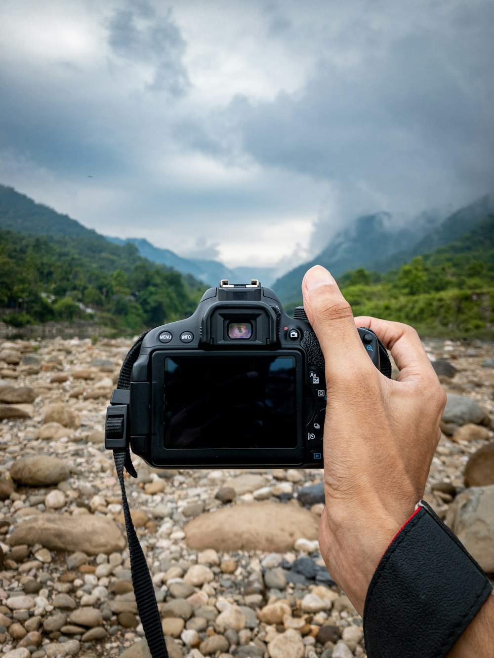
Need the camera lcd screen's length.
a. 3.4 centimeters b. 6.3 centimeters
b
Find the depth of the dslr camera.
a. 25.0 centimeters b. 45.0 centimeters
a
